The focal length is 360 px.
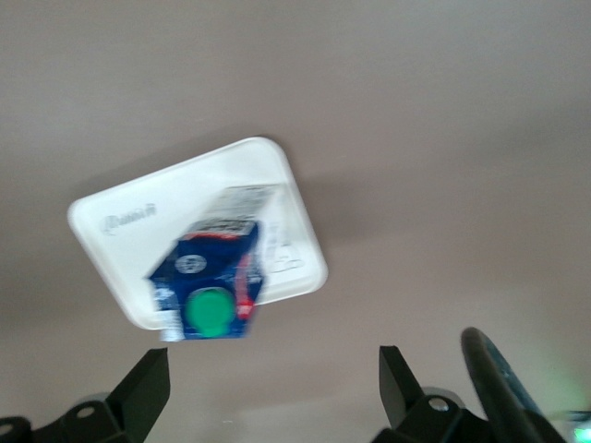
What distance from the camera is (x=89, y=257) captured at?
521 millimetres

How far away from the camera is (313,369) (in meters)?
0.569

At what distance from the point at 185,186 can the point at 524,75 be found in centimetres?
40.5

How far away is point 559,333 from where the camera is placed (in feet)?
1.622

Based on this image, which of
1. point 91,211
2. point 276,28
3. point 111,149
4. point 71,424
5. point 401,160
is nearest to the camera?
point 71,424

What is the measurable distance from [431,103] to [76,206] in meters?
0.471

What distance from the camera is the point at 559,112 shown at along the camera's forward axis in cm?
38.1

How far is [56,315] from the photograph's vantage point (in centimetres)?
57.4

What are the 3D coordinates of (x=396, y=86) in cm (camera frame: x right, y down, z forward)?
(10.8, -14.9, 38.7)

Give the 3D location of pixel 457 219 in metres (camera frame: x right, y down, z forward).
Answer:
(0.198, -0.005, 0.442)

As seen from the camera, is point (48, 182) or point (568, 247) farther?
point (48, 182)

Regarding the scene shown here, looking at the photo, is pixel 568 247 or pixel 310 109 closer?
pixel 310 109

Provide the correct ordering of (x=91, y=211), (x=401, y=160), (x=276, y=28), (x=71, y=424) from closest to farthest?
(x=71, y=424), (x=276, y=28), (x=401, y=160), (x=91, y=211)

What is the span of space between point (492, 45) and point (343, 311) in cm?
37.1

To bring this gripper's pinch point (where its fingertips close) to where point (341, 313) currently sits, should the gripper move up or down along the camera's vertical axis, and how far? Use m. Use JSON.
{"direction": "down", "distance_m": 0.072}

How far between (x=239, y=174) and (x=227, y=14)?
0.574ft

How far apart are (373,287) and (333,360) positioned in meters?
0.148

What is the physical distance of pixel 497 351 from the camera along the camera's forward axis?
0.373ft

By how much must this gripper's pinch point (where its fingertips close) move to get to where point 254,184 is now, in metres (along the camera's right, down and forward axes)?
(-0.043, -0.108, 0.280)

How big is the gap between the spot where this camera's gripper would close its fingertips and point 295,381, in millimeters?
466

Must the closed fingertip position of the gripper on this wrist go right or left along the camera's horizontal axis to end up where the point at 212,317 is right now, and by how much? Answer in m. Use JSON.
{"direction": "left", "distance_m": 0.047}

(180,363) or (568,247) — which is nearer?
(568,247)

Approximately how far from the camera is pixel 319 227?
46.6cm

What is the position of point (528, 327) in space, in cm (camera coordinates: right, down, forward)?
(32.3, 14.6, 49.5)

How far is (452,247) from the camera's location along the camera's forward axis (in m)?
0.458

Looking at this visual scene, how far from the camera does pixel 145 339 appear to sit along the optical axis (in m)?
0.575

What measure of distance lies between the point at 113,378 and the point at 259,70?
57.2 centimetres
